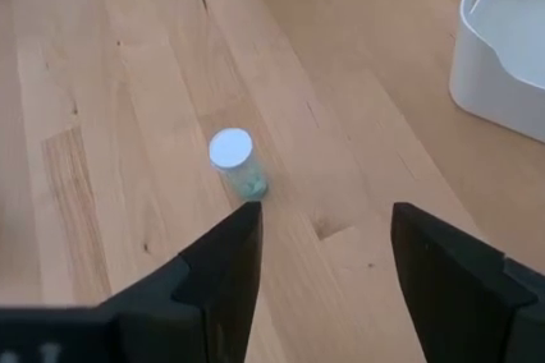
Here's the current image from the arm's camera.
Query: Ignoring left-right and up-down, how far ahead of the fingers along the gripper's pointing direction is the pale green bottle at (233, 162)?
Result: 126 millimeters
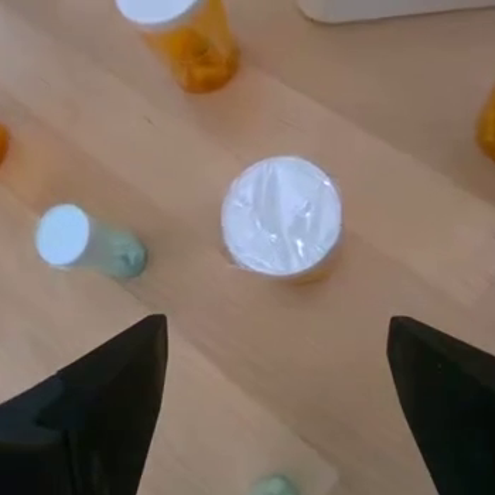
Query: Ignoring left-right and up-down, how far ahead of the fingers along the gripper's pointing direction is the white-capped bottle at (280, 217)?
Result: 66 millimeters
